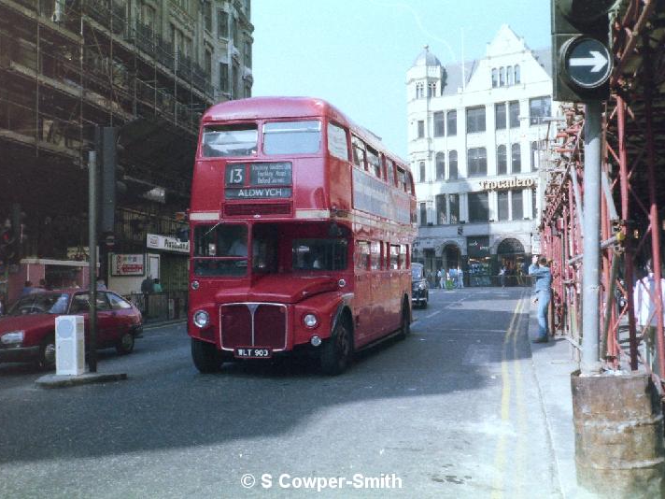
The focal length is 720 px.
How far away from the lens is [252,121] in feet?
37.0

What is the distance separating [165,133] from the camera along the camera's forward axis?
29.4 m

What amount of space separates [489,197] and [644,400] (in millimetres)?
60703

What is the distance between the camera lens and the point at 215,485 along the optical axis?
5.41 meters

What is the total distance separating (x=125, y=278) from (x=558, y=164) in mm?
21447

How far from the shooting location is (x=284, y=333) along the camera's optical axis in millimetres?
10639

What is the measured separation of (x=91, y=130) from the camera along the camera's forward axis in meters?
27.9

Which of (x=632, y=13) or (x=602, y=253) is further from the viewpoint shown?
(x=602, y=253)

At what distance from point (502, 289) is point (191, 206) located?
4393 cm

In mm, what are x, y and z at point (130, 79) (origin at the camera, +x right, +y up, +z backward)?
(-8813, 7387, -31174)

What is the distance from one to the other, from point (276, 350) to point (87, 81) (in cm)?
2122

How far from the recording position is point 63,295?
14.0 metres

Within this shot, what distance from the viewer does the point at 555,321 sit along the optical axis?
698 inches

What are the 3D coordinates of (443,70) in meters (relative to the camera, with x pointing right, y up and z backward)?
(10.61, 17.15, -69.03)

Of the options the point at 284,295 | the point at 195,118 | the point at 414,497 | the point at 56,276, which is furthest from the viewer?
the point at 195,118

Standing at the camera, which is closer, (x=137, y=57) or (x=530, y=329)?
(x=530, y=329)

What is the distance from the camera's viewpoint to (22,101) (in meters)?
24.5

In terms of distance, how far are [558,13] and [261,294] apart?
6521mm

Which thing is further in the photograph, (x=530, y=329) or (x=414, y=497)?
(x=530, y=329)

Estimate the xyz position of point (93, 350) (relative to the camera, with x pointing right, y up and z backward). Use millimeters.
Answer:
(-3796, -1612, -11369)

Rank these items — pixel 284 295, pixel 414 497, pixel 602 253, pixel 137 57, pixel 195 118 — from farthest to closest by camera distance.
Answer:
pixel 195 118 > pixel 137 57 > pixel 284 295 > pixel 602 253 > pixel 414 497

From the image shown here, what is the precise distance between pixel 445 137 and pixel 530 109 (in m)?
8.05

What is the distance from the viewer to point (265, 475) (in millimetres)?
5696
